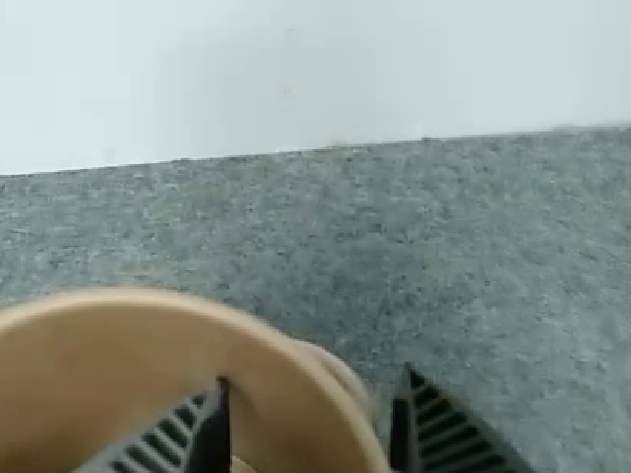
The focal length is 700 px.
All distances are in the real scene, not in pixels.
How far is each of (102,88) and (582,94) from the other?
7.04 inches

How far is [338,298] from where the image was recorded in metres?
0.238

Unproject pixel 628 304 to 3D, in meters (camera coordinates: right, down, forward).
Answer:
(0.108, 0.024, 0.247)

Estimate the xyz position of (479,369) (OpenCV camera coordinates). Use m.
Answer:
(0.055, 0.045, 0.236)

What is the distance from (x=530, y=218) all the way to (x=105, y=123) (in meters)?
0.162

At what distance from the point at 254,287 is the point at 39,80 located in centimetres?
11.4

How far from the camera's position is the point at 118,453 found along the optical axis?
98mm

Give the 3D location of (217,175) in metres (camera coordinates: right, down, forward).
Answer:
(-0.034, -0.021, 0.244)

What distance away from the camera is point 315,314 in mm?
236

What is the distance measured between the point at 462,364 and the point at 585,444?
0.152ft

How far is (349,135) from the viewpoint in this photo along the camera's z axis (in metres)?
0.263

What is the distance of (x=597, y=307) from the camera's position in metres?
0.246

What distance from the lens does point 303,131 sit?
0.867ft

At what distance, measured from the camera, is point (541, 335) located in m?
0.242

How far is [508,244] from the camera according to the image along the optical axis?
24.9 centimetres

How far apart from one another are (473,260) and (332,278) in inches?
1.97

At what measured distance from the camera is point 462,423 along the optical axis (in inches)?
4.28

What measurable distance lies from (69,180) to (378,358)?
14.2cm
